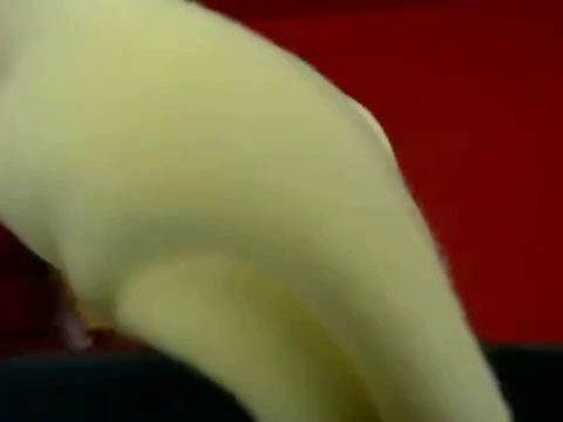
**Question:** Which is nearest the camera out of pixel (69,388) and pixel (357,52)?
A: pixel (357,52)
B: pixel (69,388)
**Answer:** B

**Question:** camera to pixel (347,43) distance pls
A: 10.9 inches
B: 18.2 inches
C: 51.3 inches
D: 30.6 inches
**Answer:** A

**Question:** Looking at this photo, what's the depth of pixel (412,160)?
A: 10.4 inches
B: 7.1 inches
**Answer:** A

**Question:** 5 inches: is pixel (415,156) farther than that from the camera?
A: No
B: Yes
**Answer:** B

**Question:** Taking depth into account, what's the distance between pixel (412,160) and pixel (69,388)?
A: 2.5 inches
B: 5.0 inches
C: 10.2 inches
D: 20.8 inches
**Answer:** C

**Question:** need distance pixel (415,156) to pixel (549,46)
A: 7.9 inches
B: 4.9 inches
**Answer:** B

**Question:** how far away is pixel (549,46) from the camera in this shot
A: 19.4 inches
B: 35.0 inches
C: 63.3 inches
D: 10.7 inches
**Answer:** D

